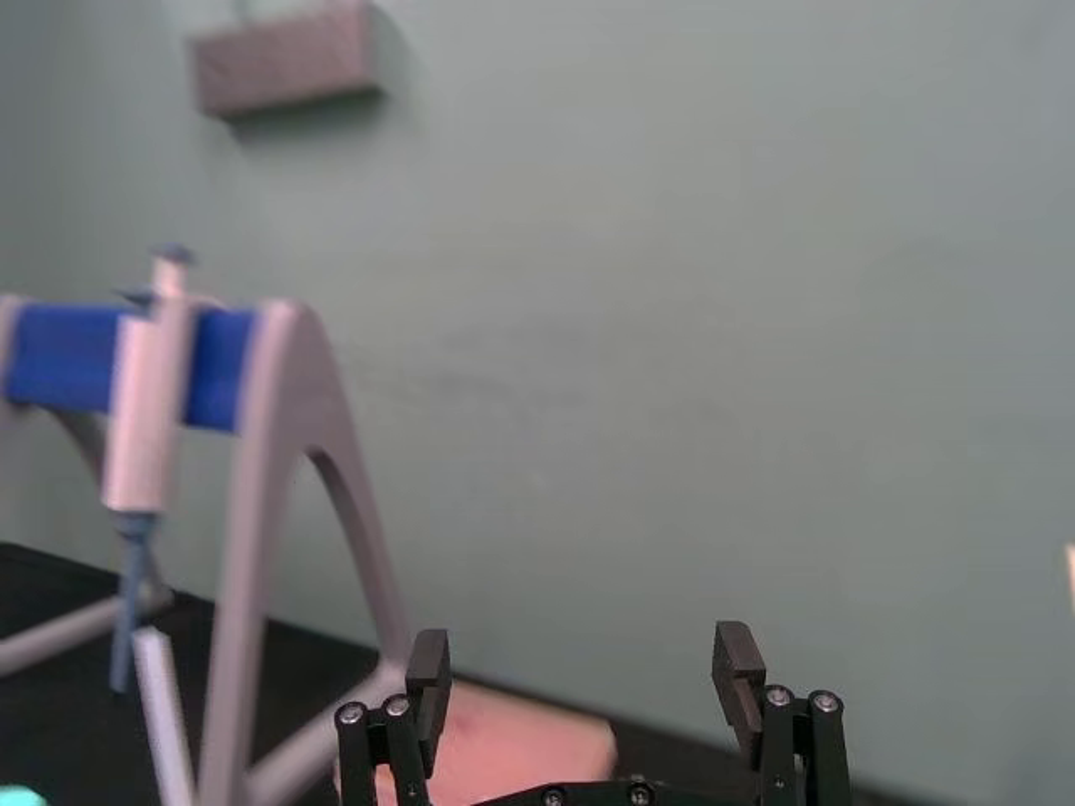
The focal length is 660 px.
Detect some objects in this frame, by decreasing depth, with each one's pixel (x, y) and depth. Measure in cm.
- gray rectangular box: [319, 54]; 71.4 cm
- white plastic stick: [27, 647]; 49.6 cm
- pipette stand: [266, 376]; 33.3 cm
- white plastic stick: [165, 724]; 18.9 cm

